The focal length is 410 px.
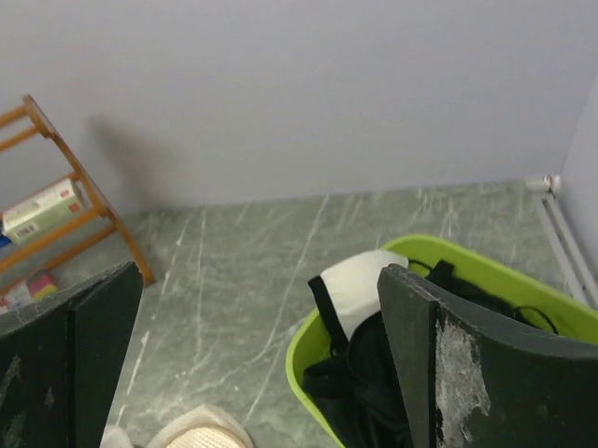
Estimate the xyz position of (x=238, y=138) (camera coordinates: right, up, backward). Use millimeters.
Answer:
(-103, 144, -678)

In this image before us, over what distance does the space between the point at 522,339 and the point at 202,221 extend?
72.8 centimetres

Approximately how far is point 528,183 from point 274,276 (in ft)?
1.453

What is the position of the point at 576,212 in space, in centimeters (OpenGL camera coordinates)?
(42.0, 1.8, -63.8)

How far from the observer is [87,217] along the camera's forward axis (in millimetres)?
595

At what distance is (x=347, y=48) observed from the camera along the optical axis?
55.3 cm

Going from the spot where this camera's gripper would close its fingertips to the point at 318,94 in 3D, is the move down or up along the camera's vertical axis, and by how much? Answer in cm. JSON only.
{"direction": "up", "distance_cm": 21.2}

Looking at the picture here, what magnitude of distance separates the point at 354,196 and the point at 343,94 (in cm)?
19.7

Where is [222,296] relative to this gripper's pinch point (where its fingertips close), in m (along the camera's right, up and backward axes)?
(-0.108, -0.097, -0.492)

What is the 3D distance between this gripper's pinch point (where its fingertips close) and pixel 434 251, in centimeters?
44.8

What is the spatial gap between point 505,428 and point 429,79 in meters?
0.580

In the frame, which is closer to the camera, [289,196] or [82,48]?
[82,48]

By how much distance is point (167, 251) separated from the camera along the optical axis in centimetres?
73.1

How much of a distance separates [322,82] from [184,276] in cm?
38.7

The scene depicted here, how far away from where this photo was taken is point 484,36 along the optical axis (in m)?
0.531

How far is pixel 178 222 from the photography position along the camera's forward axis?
2.553 feet

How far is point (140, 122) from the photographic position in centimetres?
66.9

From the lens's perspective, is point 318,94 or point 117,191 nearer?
point 318,94

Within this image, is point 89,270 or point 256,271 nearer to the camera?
point 256,271

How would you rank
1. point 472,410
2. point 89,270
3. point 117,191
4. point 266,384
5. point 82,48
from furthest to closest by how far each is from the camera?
point 117,191 → point 89,270 → point 82,48 → point 266,384 → point 472,410

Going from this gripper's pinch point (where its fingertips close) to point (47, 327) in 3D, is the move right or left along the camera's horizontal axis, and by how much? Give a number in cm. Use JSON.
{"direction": "left", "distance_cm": 4.1}

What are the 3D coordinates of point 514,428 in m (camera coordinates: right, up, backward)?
(0.035, -0.034, -0.068)

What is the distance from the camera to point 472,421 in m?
0.082

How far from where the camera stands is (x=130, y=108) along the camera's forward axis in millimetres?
649

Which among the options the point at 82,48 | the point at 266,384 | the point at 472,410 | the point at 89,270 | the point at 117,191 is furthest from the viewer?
the point at 117,191

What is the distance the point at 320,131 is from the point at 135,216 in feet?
1.404

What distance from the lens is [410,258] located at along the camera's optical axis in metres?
0.579
